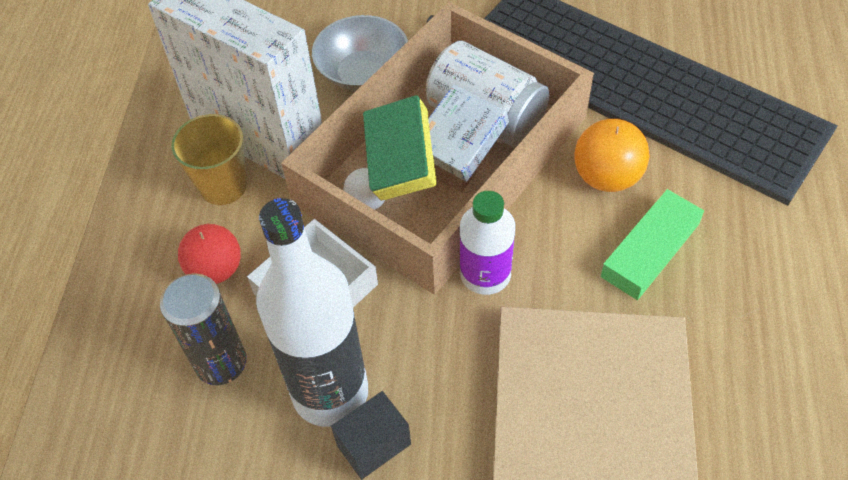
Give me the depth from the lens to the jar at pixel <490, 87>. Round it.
About 1.01 meters
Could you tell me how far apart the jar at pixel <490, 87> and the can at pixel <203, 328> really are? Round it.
About 0.41 meters
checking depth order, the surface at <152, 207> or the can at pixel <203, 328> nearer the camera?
The can at pixel <203, 328>
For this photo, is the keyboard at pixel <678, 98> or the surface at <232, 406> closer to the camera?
The surface at <232, 406>
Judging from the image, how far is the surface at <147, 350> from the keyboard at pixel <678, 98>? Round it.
About 0.66 meters
